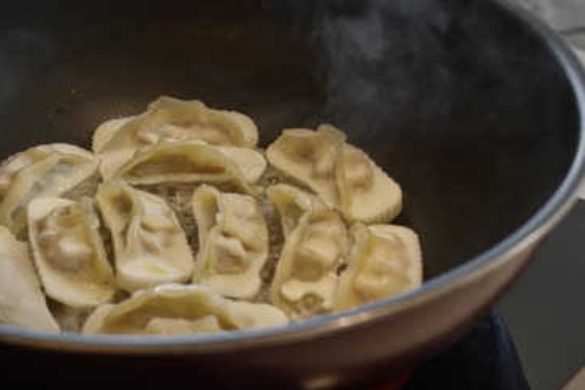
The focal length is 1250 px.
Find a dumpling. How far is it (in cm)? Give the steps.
Pixel: (181, 313)
Edge pixels: (91, 314), (282, 313)
Apparent size = √((282 − 91)² + (314 − 313)²) = 191 px
Physical size ≈ 8.5 cm
Distance = focal length × physical size ÷ apparent size = 1250 × 8.5 ÷ 191 = 55.6 cm
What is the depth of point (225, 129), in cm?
73.0
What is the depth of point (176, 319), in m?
0.553
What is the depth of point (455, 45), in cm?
65.7
